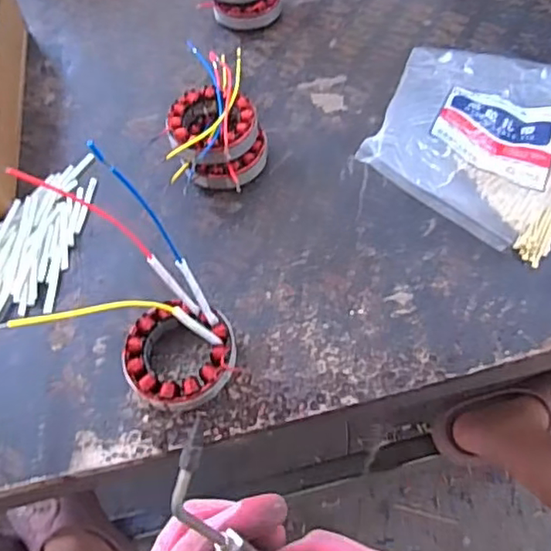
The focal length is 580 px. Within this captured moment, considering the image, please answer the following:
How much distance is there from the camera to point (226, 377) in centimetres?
47.1

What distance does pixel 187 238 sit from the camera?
1.817 feet

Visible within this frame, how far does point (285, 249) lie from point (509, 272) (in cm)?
20.1

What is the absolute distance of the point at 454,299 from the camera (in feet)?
1.655

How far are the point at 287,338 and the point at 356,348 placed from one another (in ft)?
0.193

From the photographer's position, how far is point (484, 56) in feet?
2.096

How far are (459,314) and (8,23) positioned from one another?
0.565 meters

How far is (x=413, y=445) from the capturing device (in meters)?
0.839

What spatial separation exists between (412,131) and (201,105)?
211mm

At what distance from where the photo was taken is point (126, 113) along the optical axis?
2.154 feet

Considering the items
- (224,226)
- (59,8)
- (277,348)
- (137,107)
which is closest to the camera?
(277,348)

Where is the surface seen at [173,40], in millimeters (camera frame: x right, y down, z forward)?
(-128, -298, 704)

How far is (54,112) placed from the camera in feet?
2.144

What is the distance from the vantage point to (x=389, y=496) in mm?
956

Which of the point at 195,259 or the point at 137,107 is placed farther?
the point at 137,107

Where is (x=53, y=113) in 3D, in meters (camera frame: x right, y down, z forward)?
(-0.255, -0.189, 0.653)

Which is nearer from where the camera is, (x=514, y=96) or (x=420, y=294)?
(x=420, y=294)

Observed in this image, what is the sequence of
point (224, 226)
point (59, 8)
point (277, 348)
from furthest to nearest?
point (59, 8)
point (224, 226)
point (277, 348)

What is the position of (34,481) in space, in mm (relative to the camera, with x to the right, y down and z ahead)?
(-182, 153, 462)

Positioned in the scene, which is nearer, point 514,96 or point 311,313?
point 311,313

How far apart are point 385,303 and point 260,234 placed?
5.31 inches

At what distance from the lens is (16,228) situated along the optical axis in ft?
1.815

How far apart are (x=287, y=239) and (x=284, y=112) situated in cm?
16.6
